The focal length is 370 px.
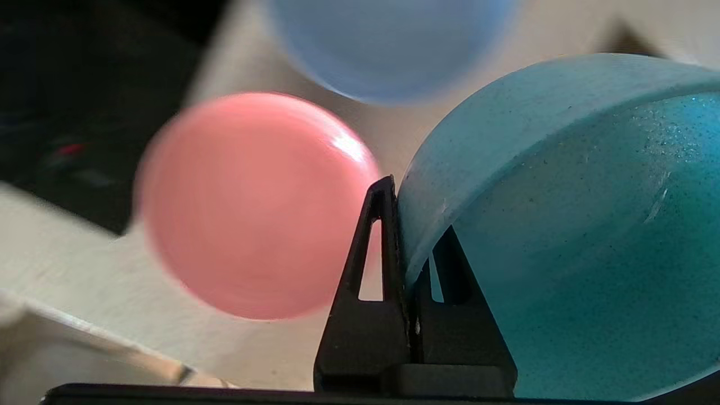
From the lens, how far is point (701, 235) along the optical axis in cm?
15.2

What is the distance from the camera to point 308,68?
0.994ft

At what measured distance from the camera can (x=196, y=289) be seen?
1.074 ft

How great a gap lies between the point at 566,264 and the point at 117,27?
363mm

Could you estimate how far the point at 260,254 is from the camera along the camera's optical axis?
0.334 m

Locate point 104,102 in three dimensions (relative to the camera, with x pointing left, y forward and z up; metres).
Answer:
(0.217, 0.304, 0.088)

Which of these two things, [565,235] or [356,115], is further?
[356,115]

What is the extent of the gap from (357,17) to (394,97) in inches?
2.88

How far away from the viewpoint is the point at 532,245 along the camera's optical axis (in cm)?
17.7

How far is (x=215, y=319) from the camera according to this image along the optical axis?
36.9 cm

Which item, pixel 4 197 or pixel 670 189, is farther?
pixel 4 197

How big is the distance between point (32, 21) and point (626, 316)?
442 millimetres

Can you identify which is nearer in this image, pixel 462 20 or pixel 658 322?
pixel 658 322

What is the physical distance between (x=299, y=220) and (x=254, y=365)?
0.175m

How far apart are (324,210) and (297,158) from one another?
2.07 inches

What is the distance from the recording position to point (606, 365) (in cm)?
16.0

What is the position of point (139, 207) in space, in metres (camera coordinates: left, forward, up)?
(0.204, 0.330, 0.000)

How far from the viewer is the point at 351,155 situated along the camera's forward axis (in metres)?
0.321

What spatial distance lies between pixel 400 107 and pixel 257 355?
0.291 metres

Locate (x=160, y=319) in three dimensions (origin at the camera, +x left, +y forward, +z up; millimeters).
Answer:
(202, 361, -112)

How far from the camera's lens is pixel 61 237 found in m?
0.330
